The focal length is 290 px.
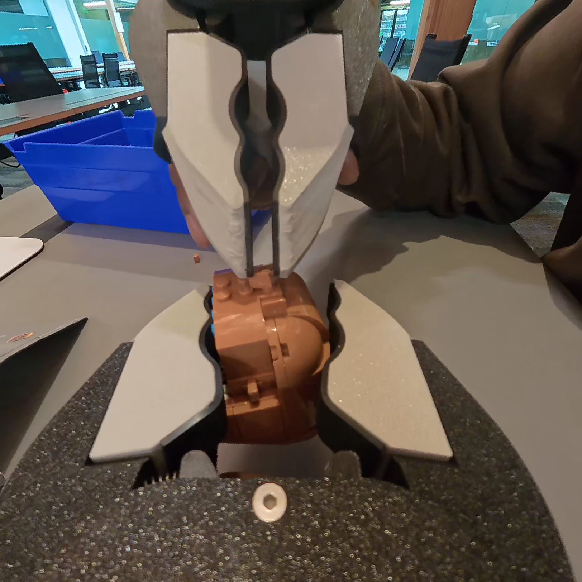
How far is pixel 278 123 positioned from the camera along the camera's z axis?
114 mm

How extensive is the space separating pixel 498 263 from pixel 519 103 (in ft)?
0.457

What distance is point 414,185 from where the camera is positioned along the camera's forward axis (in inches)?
12.26

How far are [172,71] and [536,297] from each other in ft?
1.041

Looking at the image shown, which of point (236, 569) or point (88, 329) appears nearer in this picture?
point (236, 569)

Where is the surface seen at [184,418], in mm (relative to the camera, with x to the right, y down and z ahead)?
(-26, 30, 65)

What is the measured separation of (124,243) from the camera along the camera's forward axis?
13.55 inches

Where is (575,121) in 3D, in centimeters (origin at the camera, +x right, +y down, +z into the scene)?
(22.1, -13.3, 25.1)

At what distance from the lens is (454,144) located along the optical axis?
0.294 metres

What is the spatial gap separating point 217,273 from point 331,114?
0.070 metres

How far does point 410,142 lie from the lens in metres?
0.277

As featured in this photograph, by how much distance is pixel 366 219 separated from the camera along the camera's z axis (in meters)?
0.390

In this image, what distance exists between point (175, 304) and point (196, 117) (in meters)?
0.064

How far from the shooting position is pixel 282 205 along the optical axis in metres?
0.090

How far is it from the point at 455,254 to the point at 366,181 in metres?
0.128

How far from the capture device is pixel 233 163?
3.65 inches

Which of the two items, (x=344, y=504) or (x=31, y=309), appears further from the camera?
(x=31, y=309)

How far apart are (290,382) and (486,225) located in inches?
15.03

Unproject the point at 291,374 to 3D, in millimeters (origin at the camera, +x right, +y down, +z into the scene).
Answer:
(-1, 26, 89)

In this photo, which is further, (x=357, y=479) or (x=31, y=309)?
(x=31, y=309)

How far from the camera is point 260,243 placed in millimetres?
345
